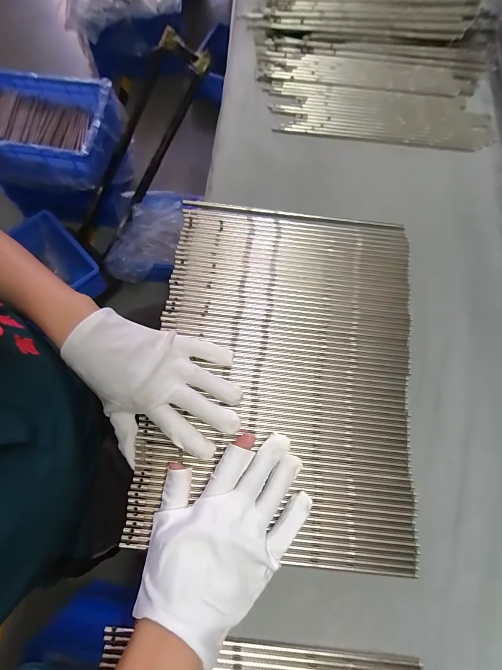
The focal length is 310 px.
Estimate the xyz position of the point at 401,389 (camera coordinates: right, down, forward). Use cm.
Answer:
(14.5, 6.0, 32.6)

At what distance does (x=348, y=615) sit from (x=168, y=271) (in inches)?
39.69

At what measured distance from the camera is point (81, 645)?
1.687 ft

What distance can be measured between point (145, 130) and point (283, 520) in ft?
5.354

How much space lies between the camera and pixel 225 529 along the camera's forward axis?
0.220 m

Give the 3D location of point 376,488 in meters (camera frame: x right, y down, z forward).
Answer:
(0.112, 0.144, 0.284)

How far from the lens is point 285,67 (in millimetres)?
459

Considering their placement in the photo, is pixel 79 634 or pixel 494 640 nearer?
pixel 494 640

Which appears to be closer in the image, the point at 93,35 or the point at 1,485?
the point at 1,485

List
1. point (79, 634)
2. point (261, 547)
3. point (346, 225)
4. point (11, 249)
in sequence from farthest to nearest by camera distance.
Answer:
point (79, 634) → point (346, 225) → point (11, 249) → point (261, 547)

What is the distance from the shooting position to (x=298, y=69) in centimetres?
46.1

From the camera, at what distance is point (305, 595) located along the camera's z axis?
244 mm

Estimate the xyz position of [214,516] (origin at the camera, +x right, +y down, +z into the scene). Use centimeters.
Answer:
(-3.0, 14.5, 22.6)

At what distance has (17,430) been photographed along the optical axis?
7.48 inches

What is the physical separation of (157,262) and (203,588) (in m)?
0.988

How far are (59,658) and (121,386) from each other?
0.653 m

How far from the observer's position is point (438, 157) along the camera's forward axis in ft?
1.471

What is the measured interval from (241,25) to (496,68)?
0.336m

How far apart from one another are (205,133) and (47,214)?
73.5 cm

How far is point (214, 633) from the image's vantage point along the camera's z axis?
0.605 feet

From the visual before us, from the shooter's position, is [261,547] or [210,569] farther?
[261,547]

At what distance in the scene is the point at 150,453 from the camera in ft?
0.868

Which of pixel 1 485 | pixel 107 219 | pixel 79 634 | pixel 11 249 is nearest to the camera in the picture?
pixel 1 485
